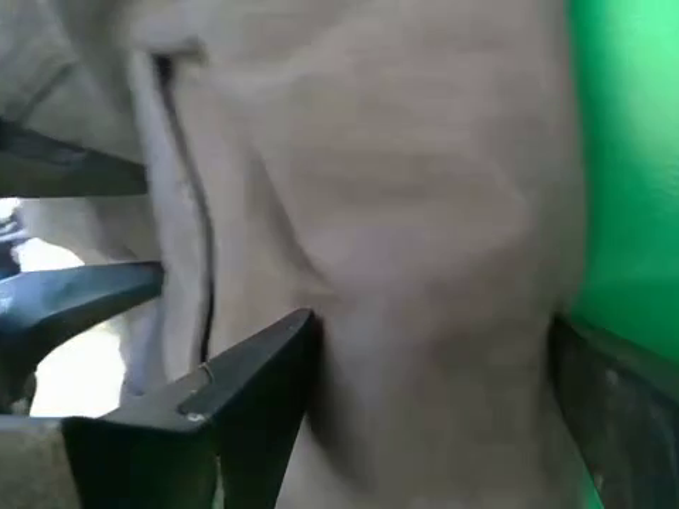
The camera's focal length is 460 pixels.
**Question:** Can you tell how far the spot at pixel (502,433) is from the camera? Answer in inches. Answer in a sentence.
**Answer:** The distance between the lens and the spot at pixel (502,433) is 3.9 inches.

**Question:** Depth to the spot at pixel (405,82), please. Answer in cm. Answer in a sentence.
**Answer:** The estimated depth of the spot at pixel (405,82) from the camera is 9.9 centimeters.

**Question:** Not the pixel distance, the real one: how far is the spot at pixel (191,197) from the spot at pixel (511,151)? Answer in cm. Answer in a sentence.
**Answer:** Measured point to point, the spot at pixel (191,197) and the spot at pixel (511,151) are 10.5 centimeters apart.

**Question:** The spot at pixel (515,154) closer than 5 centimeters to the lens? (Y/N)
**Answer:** N

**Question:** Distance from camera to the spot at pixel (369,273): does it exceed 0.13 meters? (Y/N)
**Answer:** N

